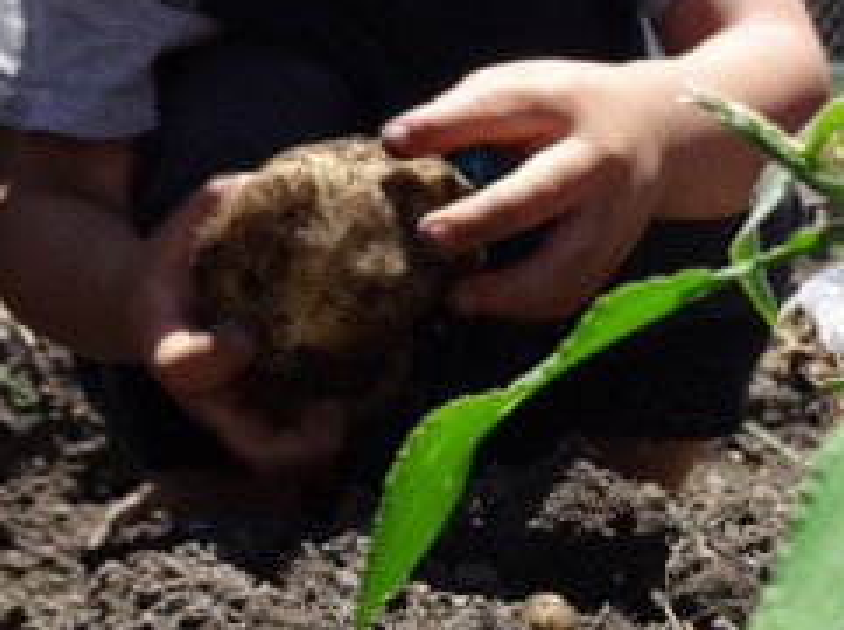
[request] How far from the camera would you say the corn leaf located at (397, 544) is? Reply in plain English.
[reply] 0.89 meters or so.
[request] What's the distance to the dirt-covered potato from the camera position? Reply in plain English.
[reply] Close to 1.28 meters.
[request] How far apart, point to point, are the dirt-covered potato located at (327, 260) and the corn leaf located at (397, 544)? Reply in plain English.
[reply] About 0.41 meters apart.
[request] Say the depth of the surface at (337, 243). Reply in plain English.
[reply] Roughly 1.28 meters.
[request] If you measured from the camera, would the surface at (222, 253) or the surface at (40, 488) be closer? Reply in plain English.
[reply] It's the surface at (222, 253).
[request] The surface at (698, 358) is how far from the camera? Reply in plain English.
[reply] It's 1.46 meters away.
